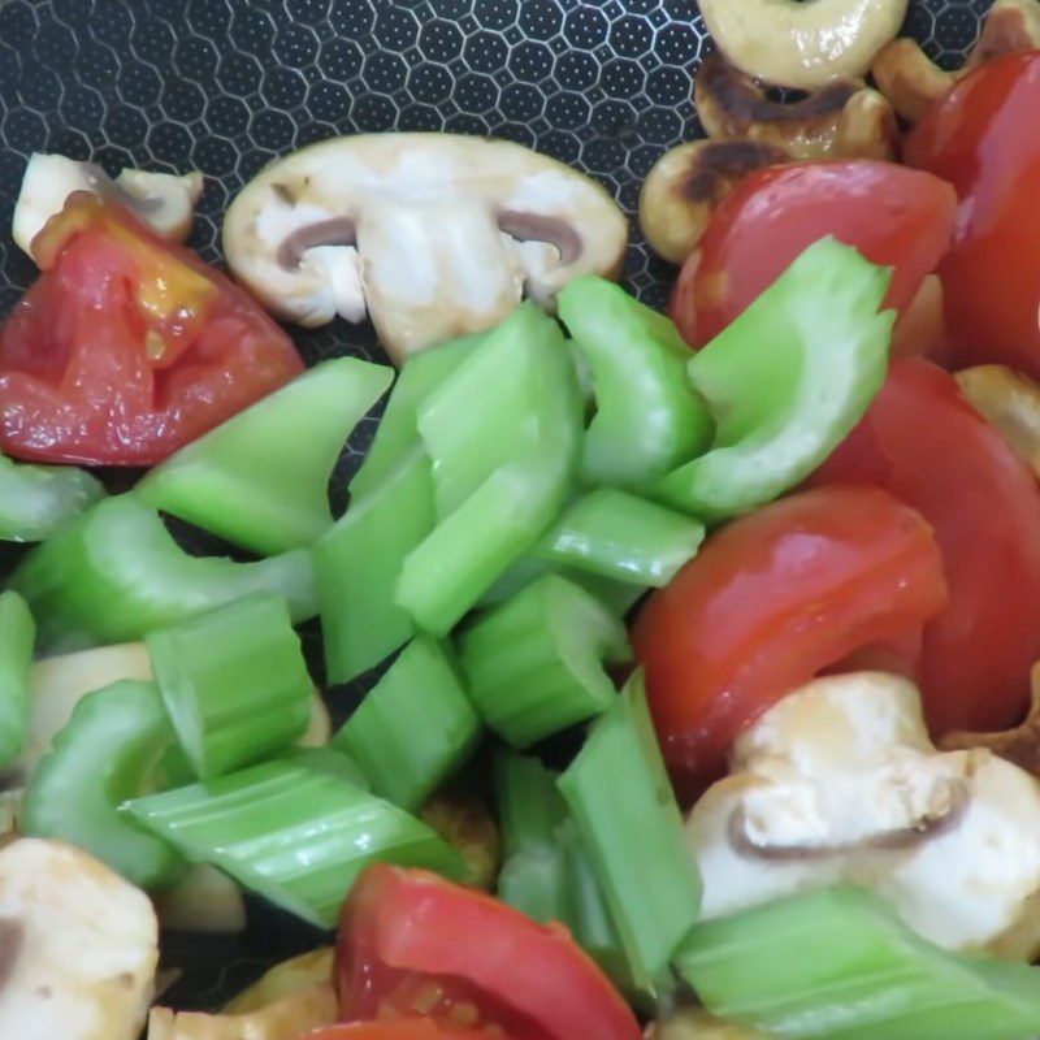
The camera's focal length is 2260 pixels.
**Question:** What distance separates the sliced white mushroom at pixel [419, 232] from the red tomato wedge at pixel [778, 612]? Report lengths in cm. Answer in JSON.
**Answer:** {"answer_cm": 7.2}

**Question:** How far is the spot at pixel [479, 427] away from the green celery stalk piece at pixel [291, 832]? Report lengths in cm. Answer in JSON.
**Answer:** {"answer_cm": 4.6}

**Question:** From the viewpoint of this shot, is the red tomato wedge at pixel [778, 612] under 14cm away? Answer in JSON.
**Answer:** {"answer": false}

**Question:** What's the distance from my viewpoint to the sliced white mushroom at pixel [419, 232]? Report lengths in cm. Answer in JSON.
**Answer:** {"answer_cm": 26.5}

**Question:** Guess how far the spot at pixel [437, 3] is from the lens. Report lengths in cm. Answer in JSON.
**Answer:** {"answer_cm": 28.1}

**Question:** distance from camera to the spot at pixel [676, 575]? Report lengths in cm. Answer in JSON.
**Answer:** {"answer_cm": 22.8}

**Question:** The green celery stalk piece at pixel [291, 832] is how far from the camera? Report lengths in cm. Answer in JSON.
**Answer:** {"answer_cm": 21.3}

